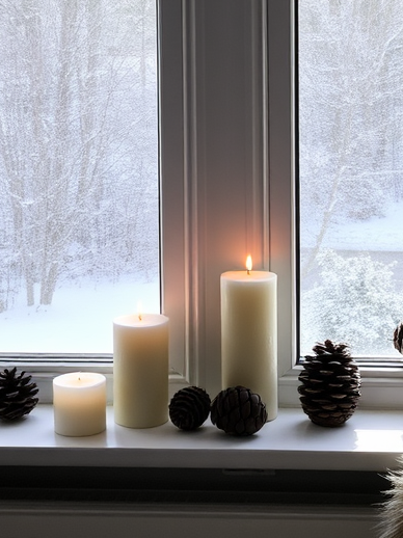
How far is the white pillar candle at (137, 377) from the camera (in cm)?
165.3
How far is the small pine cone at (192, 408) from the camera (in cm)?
164.5
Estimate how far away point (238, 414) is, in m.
1.616
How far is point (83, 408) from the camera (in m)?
1.630
